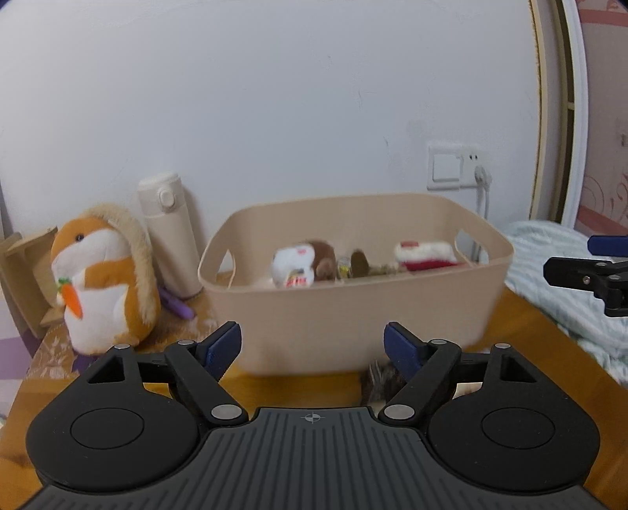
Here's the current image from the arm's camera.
At what distance from the camera does the brown furry scrap @ x=383, y=383 appear?
a. 21.9 cm b. 53.0 cm c. 34.0 cm
Answer: a. 21.9 cm
Kindly provide the distance between point x=352, y=170 and the carrot @ x=72, y=301.
a. 44.9 cm b. 71.6 cm c. 114.1 cm d. 28.2 cm
Answer: a. 44.9 cm
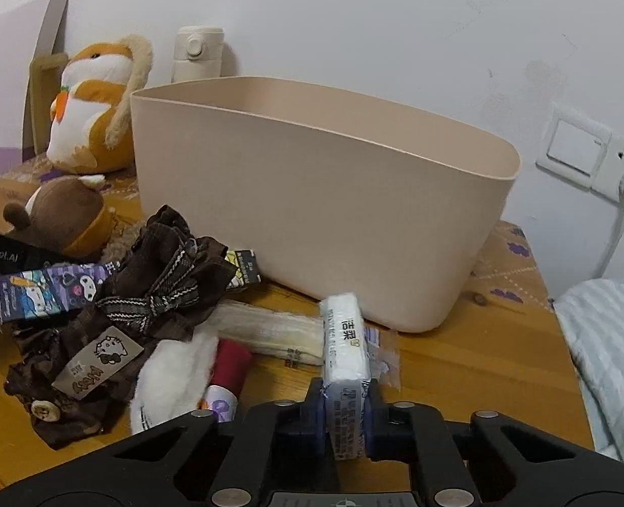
At what distance from the camera does point x=296, y=49 appear?
a. 93.2 cm b. 44.4 cm c. 195.6 cm d. 21.1 cm
Answer: b. 44.4 cm
Kindly provide the distance between the white tissue packet @ x=345, y=351 and the brown fabric bow @ x=144, y=310.
a. 8.2 cm b. 11.5 cm
Answer: a. 8.2 cm
